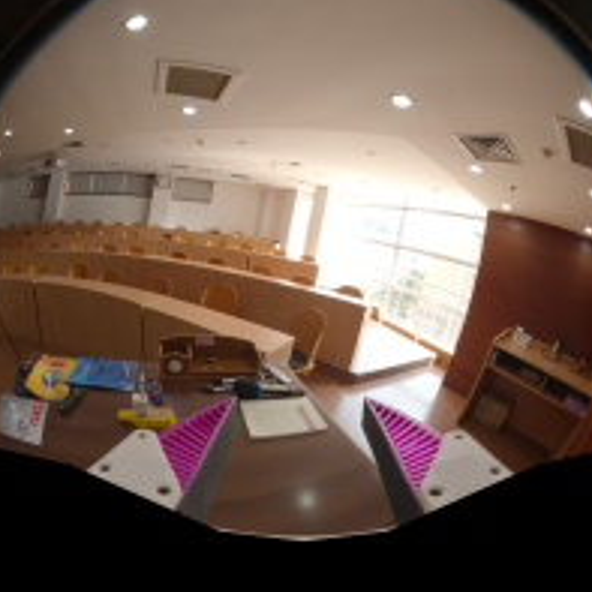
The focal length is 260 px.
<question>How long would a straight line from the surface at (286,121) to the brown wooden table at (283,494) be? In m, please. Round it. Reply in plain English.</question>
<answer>The actual distance between the surface at (286,121) and the brown wooden table at (283,494) is close to 2.3 m.</answer>
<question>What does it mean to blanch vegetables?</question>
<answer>Boil briefly, then cool in iced water</answer>
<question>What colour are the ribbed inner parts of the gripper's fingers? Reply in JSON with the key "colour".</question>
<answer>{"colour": "magenta"}</answer>
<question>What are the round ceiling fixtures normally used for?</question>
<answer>They are normally used to light up the room.</answer>
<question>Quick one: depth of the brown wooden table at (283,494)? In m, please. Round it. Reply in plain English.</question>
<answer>In this image, the depth of the brown wooden table at (283,494) is roughly 0.5 m.</answer>
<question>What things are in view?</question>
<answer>There are curved rows of desks with chairs, a large window, ceiling lights and vents, a shelf unit, and a desk with a notebook, a wooden box and other small items.</answer>
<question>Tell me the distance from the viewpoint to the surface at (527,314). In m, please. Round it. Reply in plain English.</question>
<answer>From where the picture was taken, the surface at (527,314) is about 2.2 m away.</answer>
